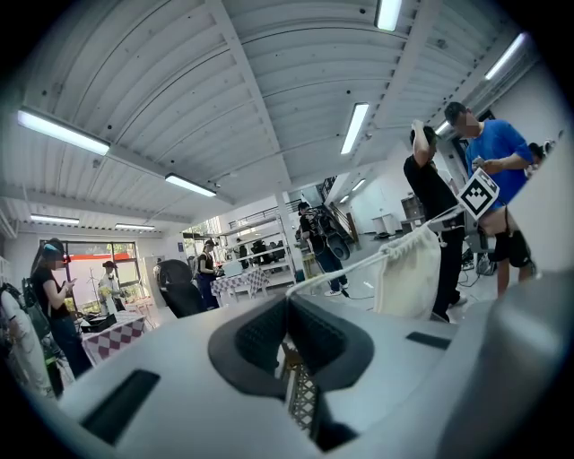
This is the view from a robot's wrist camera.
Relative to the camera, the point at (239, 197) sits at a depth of 13.3 ft.
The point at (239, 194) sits 12.7 ft from the camera.
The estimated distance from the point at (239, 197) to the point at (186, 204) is 5.2 ft.
